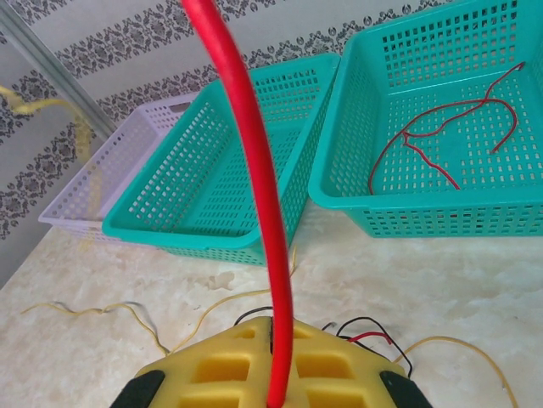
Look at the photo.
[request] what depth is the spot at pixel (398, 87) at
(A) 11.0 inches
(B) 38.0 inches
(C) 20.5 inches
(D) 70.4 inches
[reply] (C) 20.5 inches
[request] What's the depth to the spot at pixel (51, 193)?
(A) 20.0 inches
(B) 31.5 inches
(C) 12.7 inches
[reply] (B) 31.5 inches
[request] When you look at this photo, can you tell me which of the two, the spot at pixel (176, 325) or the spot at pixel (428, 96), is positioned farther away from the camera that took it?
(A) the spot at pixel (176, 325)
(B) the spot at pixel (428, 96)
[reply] (B) the spot at pixel (428, 96)
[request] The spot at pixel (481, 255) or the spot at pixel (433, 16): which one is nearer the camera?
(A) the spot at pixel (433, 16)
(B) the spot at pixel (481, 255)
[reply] (B) the spot at pixel (481, 255)
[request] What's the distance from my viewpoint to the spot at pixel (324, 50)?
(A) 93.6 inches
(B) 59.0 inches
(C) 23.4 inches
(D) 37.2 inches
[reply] (C) 23.4 inches
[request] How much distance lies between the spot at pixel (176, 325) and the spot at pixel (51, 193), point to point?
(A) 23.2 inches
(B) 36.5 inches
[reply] (A) 23.2 inches
